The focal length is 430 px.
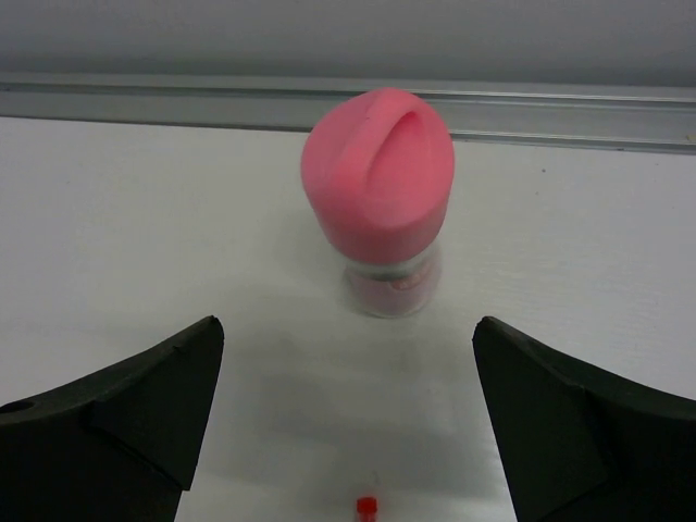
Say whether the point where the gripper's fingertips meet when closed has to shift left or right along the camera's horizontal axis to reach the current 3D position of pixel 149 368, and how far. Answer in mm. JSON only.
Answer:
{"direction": "left", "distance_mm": 45}

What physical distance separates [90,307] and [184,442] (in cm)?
16.9

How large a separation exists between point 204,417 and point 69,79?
31.8 cm

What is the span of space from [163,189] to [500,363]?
225 mm

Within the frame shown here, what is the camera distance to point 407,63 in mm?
284

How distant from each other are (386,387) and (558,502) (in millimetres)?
124

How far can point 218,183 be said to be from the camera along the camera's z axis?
258 mm

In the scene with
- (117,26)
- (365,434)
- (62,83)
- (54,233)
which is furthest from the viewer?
(62,83)

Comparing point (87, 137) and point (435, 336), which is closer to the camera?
point (435, 336)

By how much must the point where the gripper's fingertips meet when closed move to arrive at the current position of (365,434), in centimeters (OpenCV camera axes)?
(0.8, 5.9, 5.7)

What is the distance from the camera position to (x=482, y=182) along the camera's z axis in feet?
0.777

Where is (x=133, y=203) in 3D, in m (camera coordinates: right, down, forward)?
(-0.137, -0.039, 0.261)

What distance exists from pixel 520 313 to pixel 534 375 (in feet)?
0.390

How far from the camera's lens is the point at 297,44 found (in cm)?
28.5

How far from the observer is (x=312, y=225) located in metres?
0.242

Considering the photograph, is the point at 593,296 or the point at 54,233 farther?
the point at 54,233

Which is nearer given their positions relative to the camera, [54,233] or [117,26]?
[54,233]

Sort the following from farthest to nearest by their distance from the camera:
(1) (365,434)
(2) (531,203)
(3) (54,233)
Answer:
(3) (54,233) > (2) (531,203) > (1) (365,434)

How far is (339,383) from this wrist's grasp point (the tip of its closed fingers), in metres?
0.075

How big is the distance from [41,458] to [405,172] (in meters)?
0.090

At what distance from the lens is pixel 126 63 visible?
325mm

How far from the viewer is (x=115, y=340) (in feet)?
0.773

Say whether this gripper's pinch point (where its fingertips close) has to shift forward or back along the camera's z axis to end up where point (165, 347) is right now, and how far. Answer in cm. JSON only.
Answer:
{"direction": "back", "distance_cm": 3.5}

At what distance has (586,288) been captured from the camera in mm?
213

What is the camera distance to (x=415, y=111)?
0.354 ft

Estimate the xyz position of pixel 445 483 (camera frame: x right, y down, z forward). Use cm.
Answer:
(4.1, 10.0, 19.5)

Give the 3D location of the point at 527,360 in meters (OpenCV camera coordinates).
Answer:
(0.042, 0.023, 0.105)
